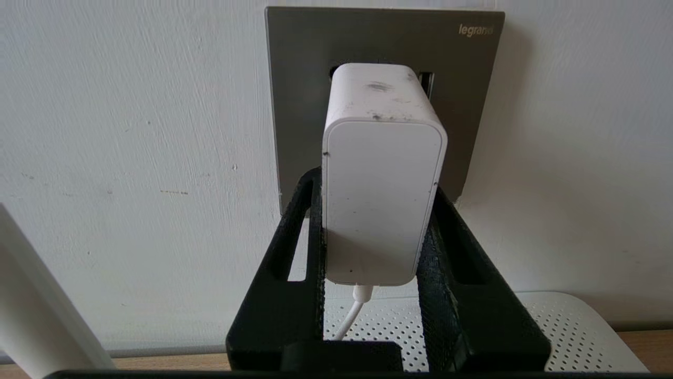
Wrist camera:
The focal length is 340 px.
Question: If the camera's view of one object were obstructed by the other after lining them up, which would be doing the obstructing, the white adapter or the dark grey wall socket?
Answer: the white adapter

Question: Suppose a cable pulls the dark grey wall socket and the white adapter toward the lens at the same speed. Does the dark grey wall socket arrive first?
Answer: no

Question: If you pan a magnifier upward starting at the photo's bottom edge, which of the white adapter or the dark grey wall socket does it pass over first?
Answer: the white adapter

